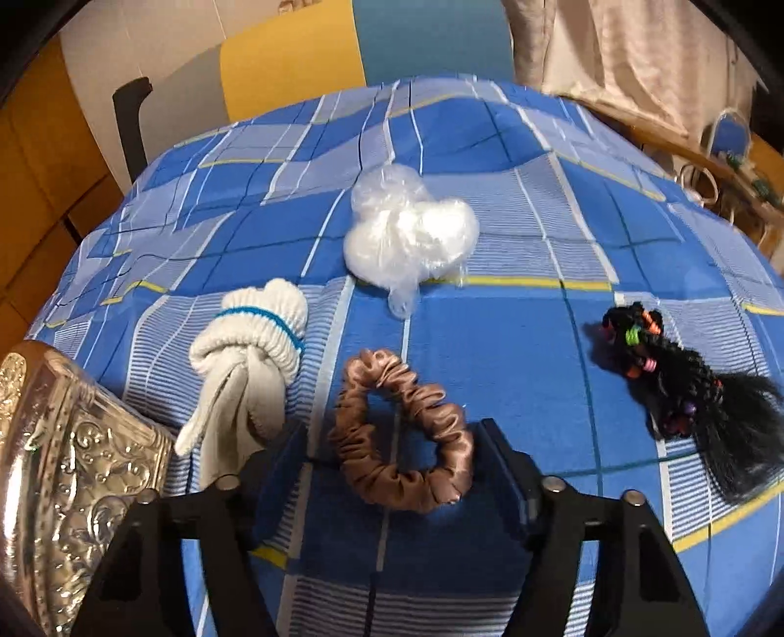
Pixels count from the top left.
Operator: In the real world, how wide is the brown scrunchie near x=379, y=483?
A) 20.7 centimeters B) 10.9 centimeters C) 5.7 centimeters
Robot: C
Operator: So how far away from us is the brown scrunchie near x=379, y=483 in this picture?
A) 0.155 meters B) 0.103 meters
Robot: B
